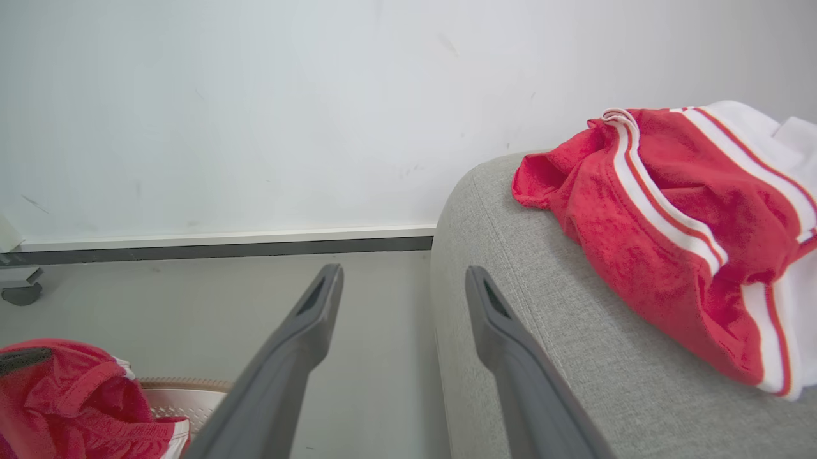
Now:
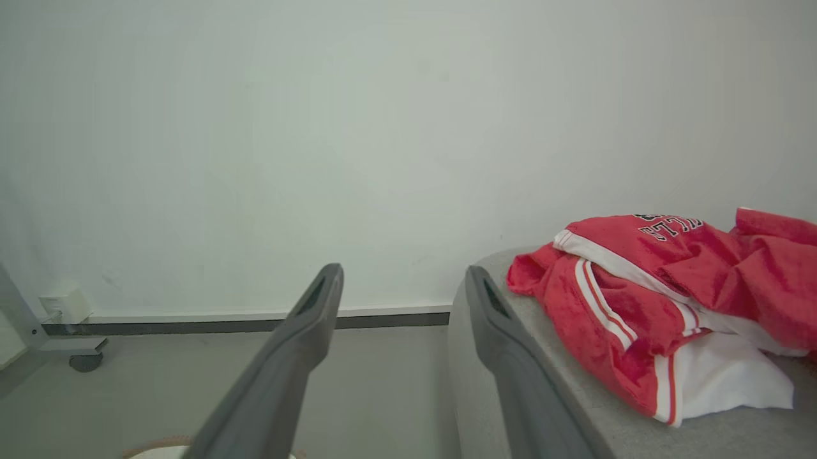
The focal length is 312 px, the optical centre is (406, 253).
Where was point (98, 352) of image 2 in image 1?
[32, 283]
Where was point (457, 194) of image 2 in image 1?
[448, 88]
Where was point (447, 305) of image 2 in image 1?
[431, 227]
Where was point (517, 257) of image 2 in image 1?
[526, 158]
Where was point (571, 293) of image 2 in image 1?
[611, 199]
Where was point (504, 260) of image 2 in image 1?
[507, 165]
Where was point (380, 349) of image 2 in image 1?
[355, 277]
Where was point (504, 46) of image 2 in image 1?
out of view
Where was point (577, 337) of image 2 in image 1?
[627, 261]
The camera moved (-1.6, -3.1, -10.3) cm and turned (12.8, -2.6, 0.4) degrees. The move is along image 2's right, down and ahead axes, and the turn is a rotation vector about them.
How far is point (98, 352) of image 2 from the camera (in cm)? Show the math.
Same point in image 1: (32, 283)
Lens distortion: too large to triangulate
Estimated depth ≈ 71.7 cm
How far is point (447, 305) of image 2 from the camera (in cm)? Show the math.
Same point in image 1: (431, 227)
Lens distortion: small
With the camera's turn undone = (431, 227) rotated by (-12.8, 2.6, -0.4) degrees = (446, 297)
Disparity in y = 297 − 305 = -8 px, too small to triangulate
Estimated depth ≈ 80.6 cm
